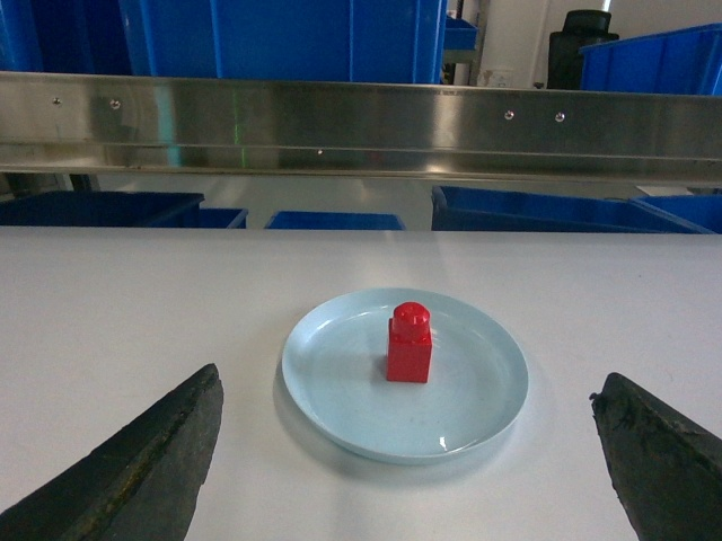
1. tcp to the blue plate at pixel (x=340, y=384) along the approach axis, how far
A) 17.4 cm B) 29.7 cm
A
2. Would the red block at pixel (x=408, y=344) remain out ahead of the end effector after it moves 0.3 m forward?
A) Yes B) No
B
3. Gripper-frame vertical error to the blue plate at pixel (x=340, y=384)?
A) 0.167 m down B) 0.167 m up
A
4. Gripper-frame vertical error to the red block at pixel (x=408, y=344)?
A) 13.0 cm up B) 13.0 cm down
B
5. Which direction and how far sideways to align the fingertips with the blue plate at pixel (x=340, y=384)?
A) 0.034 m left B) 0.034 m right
A
